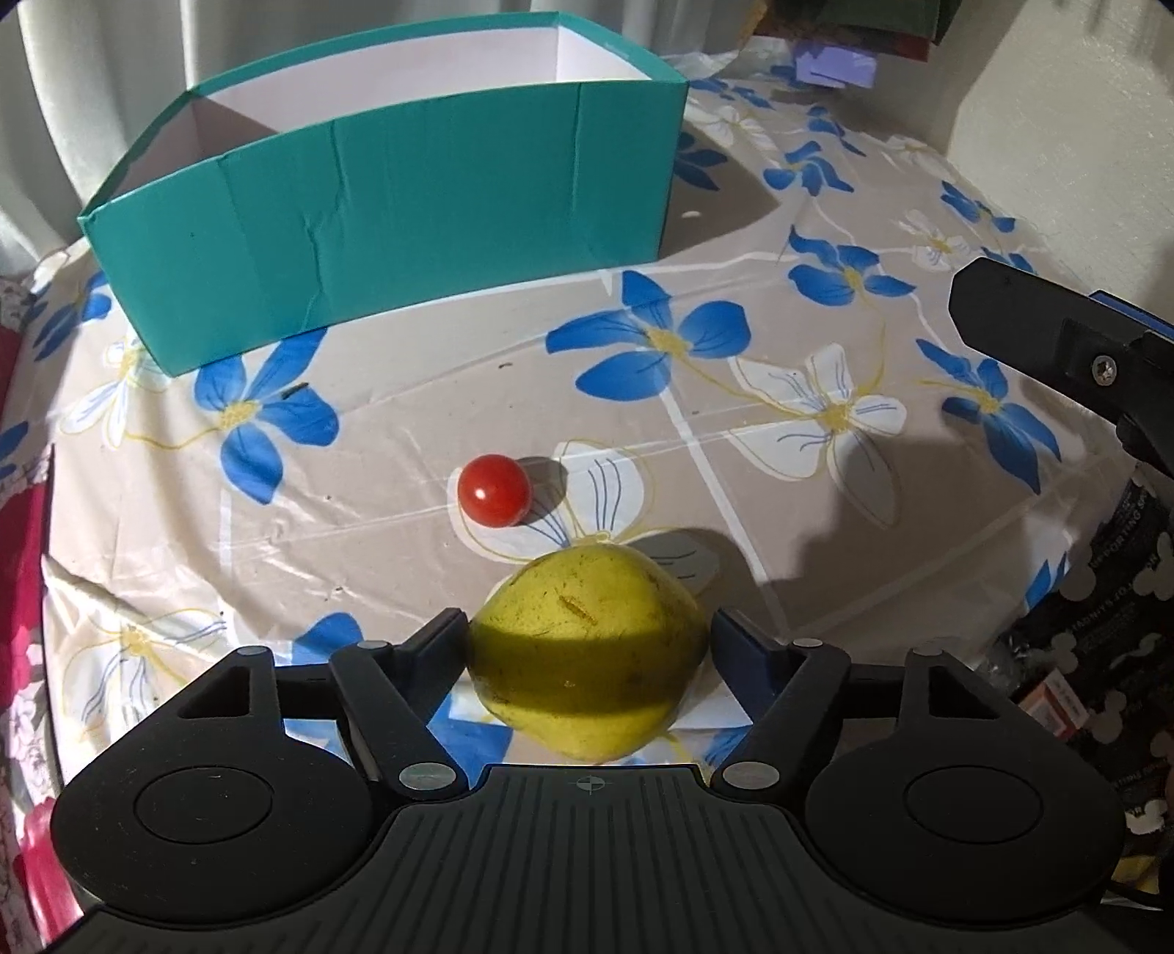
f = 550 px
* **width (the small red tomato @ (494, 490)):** 3 centimeters
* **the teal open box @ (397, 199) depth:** 20 centimeters
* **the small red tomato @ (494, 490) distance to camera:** 19 centimeters
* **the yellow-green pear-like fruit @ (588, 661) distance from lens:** 12 centimeters
